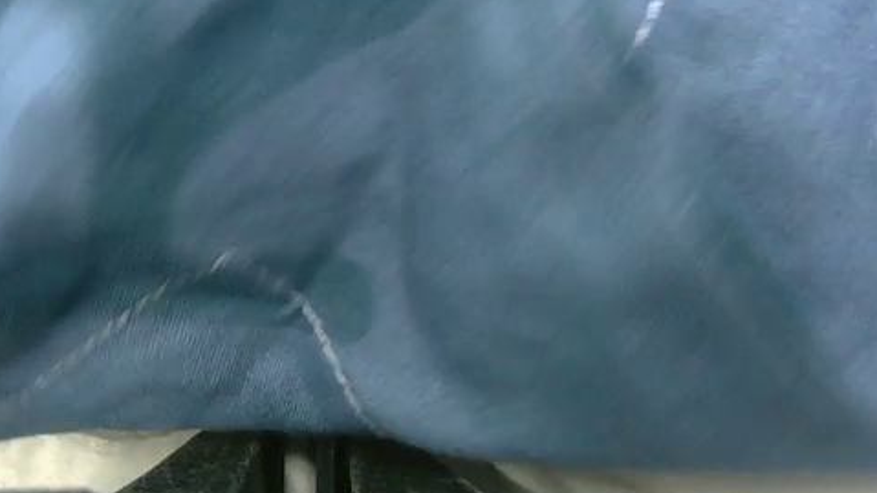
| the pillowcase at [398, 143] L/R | right |
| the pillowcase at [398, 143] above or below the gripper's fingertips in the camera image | above |
